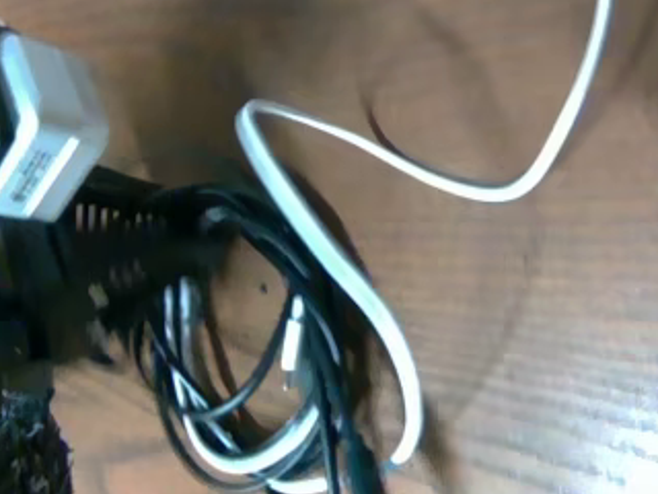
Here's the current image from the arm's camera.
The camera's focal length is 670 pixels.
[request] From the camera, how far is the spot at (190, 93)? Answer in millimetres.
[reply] 325 mm.
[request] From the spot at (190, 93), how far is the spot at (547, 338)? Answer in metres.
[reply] 0.210 m.
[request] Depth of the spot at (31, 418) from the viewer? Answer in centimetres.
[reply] 9.4 cm.
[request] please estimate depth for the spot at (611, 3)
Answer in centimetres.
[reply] 18.3 cm.
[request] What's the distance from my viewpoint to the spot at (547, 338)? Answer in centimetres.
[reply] 19.8 cm.
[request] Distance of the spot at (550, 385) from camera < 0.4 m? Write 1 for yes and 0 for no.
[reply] 1
